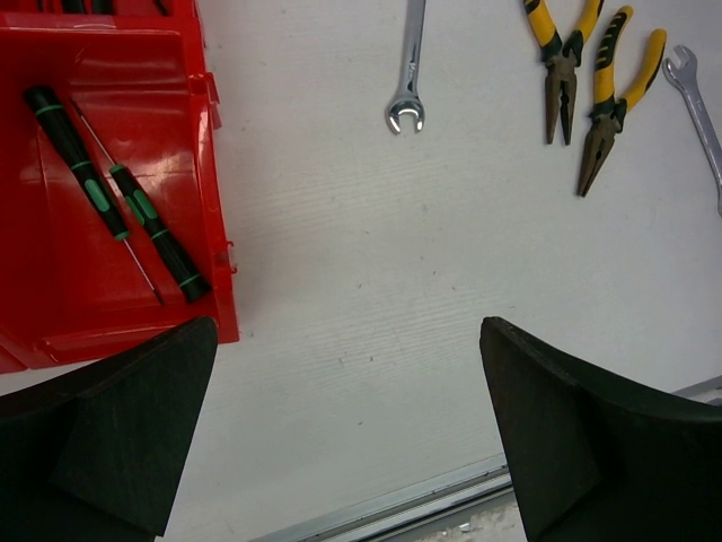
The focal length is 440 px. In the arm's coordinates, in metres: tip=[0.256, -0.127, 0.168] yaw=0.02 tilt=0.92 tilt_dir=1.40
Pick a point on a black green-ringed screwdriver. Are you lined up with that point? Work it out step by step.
Black green-ringed screwdriver: pixel (49, 110)
Where the gripper would land, going straight down: (298, 303)
Error right in the picture ≈ -0.148 m
Error up in the picture ≈ 0.116 m
Picture right, in the arm's axes = (cos(yaw), sin(yaw)) = (cos(0.02), sin(0.02)) = (1.000, 0.020)
Picture up, in the arm's axes = (-sin(yaw), cos(yaw)) = (-0.020, 1.000)
Move = error right * picture right + error up * picture up = -0.148 * (1.000, 0.020) + 0.116 * (-0.020, 1.000) = (-0.150, 0.113) m
Target = tip + move = (0.256, -0.127) + (-0.150, 0.113) = (0.106, -0.014) m
Distance to move = sqrt((-0.150)^2 + 0.113^2) = 0.188 m
Lined up (within 0.02 m)? 0.188 >= 0.02, so no
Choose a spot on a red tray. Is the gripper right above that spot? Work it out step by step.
Red tray: pixel (76, 299)
Where the gripper would land, going straight down: (298, 303)
Error right in the picture ≈ -0.142 m
Error up in the picture ≈ 0.004 m
Picture right, in the arm's axes = (cos(yaw), sin(yaw)) = (cos(0.02), sin(0.02)) = (1.000, 0.020)
Picture up, in the arm's axes = (-sin(yaw), cos(yaw)) = (-0.020, 1.000)
Move = error right * picture right + error up * picture up = -0.142 * (1.000, 0.020) + 0.004 * (-0.020, 1.000) = (-0.142, 0.001) m
Target = tip + move = (0.256, -0.127) + (-0.142, 0.001) = (0.114, -0.126) m
Distance to move = sqrt((-0.142)^2 + 0.001^2) = 0.142 m
Lined up (within 0.02 m)? 0.142 >= 0.02, so no
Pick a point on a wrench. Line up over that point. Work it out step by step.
Wrench: pixel (683, 76)
Where the gripper would land, going straight down: (298, 303)
Error right in the picture ≈ 0.341 m
Error up in the picture ≈ 0.196 m
Picture right, in the arm's axes = (cos(yaw), sin(yaw)) = (cos(0.02), sin(0.02)) = (1.000, 0.020)
Picture up, in the arm's axes = (-sin(yaw), cos(yaw)) = (-0.020, 1.000)
Move = error right * picture right + error up * picture up = 0.341 * (1.000, 0.020) + 0.196 * (-0.020, 1.000) = (0.337, 0.203) m
Target = tip + move = (0.256, -0.127) + (0.337, 0.203) = (0.593, 0.076) m
Distance to move = sqrt(0.337^2 + 0.203^2) = 0.393 m
Already lined up (within 0.02 m)? 0.393 >= 0.02, so no
